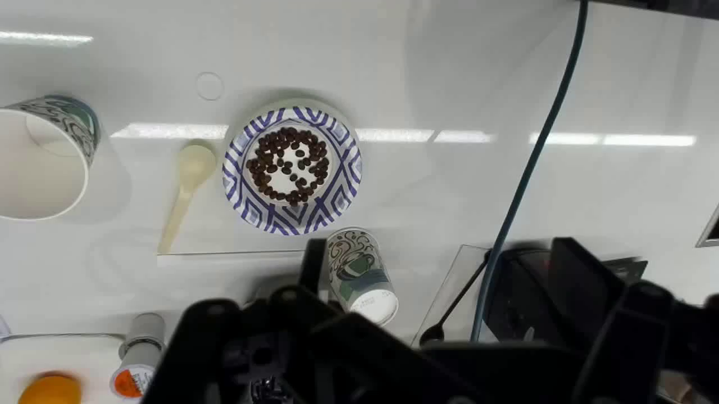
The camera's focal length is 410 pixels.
Prompt: From where the camera sits, does point (200,36) lie nearer than point (495,209)?
[A] No [B] Yes
Response: [B] Yes

Prompt: How far into the scene is point (468,243), counting from the camera?
[A] 61.1 cm [B] 107.9 cm [C] 190.8 cm [D] 337.4 cm
Response: [A] 61.1 cm

Prompt: When you look at this picture and think about how far things are from the camera, which would you say is nearer, point (192,166) or point (411,179)?
[A] point (192,166) [B] point (411,179)
Response: [A] point (192,166)

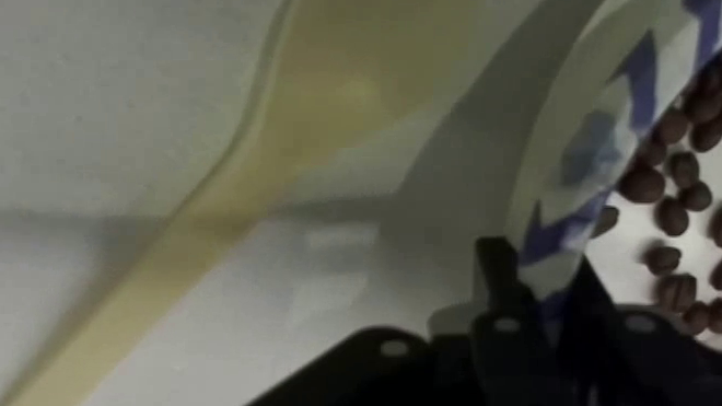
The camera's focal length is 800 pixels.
Prompt: How far into the scene is point (74,186), counting from the camera?
[A] 56.8 cm [B] 30.0 cm [C] 15.8 cm [D] 107.9 cm
Response: [C] 15.8 cm

